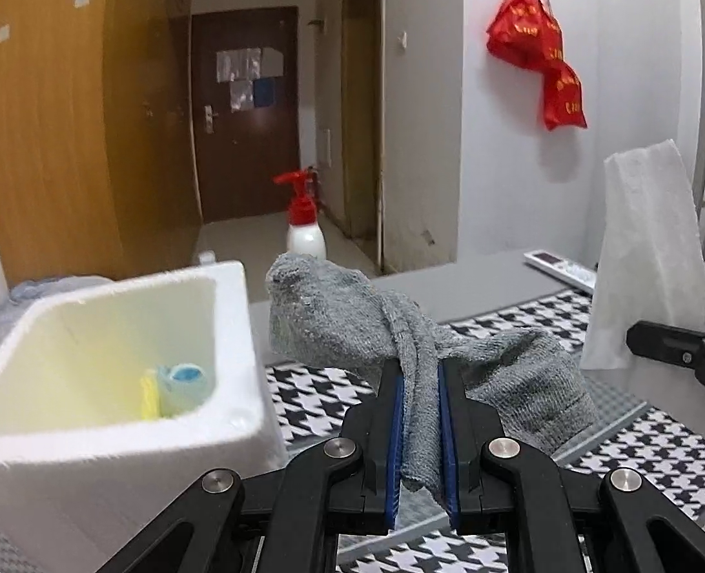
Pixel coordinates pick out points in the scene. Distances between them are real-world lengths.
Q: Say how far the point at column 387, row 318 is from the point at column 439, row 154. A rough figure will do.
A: 152 centimeters.
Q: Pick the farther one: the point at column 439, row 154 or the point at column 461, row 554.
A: The point at column 439, row 154.
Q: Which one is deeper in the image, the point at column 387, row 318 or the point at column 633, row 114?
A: The point at column 633, row 114.
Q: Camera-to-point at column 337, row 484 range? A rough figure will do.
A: 7 centimeters.
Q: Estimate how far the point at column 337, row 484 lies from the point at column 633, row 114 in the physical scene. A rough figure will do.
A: 222 centimeters.
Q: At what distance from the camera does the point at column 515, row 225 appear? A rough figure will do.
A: 155 centimeters.
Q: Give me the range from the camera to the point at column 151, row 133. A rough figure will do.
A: 178 centimeters.
